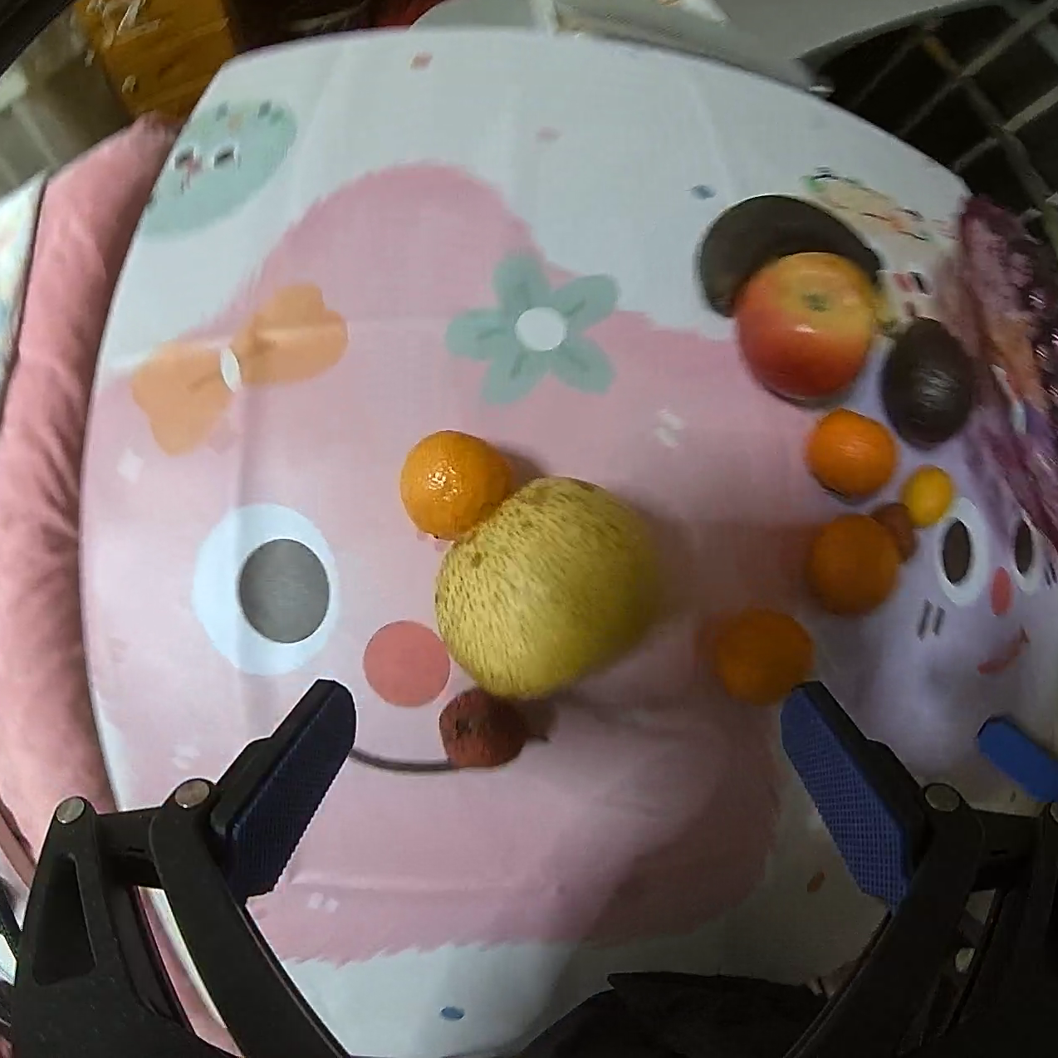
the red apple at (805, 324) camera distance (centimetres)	18
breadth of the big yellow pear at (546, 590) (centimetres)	7
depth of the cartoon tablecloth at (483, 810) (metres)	0.19
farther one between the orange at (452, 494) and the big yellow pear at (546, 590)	orange
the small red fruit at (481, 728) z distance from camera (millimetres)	166
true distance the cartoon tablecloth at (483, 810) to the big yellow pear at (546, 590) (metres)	0.12
